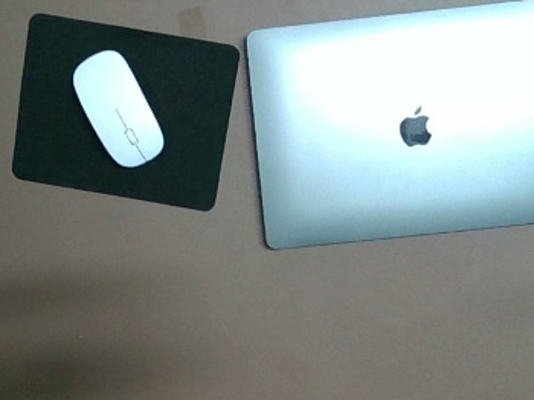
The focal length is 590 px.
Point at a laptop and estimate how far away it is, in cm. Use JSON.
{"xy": [421, 122], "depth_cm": 56.8}
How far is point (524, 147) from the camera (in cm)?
56.9
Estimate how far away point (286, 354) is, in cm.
61.5
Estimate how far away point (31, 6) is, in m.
0.57
